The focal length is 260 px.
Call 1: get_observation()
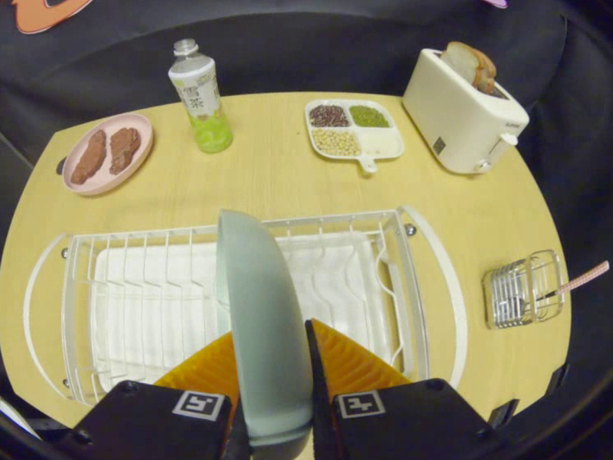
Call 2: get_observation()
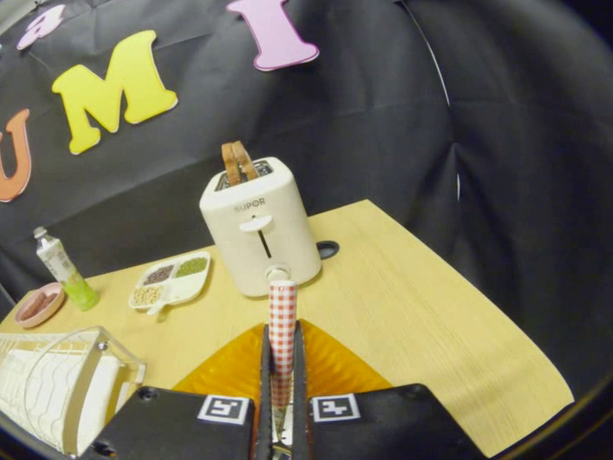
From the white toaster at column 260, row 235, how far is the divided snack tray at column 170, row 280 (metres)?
0.26
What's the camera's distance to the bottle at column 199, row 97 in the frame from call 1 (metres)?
0.29
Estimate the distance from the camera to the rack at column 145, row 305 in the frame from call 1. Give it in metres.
0.29
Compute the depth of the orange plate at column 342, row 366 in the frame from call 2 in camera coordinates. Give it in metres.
0.10
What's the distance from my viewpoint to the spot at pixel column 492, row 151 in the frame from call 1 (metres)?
0.33
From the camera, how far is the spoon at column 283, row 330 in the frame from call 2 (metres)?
0.13
